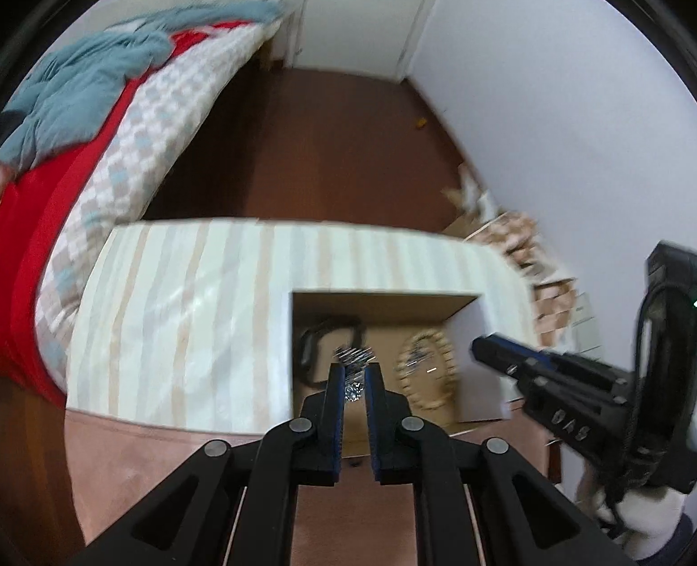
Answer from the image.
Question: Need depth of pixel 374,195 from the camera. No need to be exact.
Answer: 101 centimeters.

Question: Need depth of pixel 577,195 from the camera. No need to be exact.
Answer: 61 centimeters.

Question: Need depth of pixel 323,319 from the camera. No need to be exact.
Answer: 25 centimeters.

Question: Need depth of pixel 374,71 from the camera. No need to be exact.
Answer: 169 centimeters.

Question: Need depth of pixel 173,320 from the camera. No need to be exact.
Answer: 23 centimeters.

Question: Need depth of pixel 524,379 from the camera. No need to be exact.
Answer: 13 centimeters.

